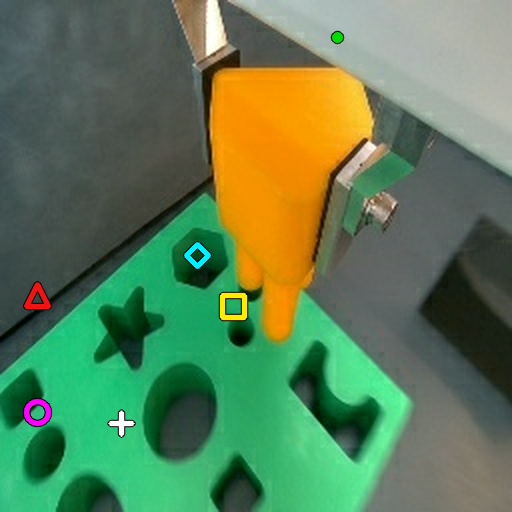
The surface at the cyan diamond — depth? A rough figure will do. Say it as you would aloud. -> Three hundred twenty millimetres
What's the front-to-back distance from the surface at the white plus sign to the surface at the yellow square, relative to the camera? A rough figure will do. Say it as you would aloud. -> Forty-three millimetres
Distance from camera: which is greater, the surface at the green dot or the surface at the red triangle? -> The surface at the red triangle
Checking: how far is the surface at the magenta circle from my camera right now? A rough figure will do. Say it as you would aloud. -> Two hundred twenty millimetres
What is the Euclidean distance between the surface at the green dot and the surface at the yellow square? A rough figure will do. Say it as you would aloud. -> Two hundred two millimetres
